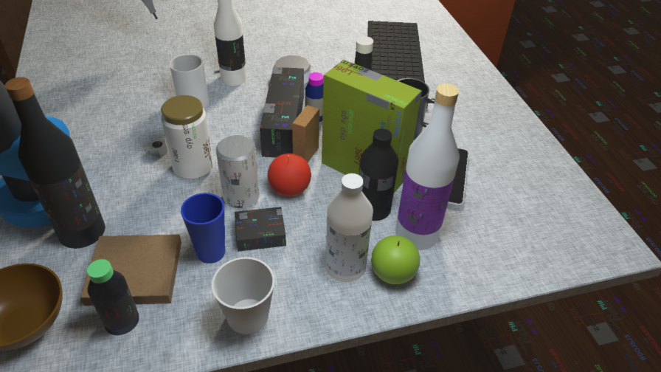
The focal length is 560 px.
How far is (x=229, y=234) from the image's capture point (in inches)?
37.58

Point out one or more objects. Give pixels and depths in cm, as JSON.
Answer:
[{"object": "can", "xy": [238, 171], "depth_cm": 92.9}, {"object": "box", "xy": [260, 229], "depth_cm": 92.7}, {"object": "bottle", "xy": [315, 92], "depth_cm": 112.8}, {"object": "mug", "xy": [189, 79], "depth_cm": 113.6}]

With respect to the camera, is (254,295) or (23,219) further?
(23,219)

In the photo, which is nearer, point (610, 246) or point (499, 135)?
point (610, 246)

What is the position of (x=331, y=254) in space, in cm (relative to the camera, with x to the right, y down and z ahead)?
(0.2, 10.5, 85.9)

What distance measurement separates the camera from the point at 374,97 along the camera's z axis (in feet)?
2.97

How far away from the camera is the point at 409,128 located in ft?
3.11

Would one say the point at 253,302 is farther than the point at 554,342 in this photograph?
No

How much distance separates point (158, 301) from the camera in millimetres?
847

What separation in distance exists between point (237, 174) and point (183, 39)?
62.0 centimetres

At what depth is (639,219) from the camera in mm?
2199

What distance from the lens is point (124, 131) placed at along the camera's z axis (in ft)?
3.74

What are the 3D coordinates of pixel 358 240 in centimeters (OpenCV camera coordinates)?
(4.1, 8.0, 82.2)

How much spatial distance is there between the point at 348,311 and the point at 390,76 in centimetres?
62.7

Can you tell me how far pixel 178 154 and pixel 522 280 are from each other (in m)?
0.63

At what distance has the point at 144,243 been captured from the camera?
0.91 metres

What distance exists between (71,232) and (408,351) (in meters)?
1.18

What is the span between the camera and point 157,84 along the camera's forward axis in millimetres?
1259
